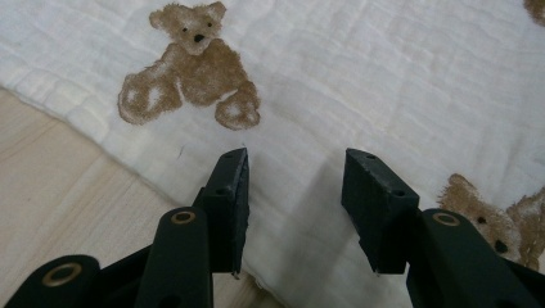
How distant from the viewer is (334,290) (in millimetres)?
101

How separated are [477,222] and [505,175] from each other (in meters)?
0.026

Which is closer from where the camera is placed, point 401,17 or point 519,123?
point 519,123

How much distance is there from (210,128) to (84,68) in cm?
7.3

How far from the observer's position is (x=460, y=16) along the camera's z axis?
0.148 meters

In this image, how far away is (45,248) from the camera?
0.348 ft

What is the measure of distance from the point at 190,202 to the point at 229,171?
0.039m

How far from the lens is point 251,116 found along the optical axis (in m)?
0.126

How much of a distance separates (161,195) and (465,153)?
131 mm

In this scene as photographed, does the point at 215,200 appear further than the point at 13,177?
No

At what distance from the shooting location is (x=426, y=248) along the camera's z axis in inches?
2.46

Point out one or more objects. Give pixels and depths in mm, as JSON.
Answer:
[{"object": "cloth", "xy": [386, 77], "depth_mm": 134}, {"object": "bear", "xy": [193, 71], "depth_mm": 135}]

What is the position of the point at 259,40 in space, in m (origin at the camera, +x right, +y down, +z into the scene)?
(-0.007, -0.058, 0.142)

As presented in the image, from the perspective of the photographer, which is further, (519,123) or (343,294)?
(519,123)

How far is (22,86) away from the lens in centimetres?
13.2

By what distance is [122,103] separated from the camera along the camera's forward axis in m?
0.129

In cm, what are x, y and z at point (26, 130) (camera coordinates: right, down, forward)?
(-11.0, -1.1, 12.4)

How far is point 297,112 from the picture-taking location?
0.127 meters
